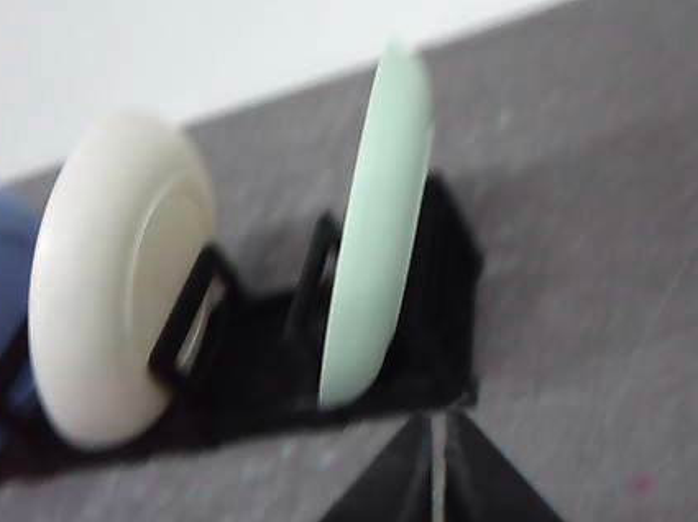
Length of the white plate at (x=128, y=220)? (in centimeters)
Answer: 17.6
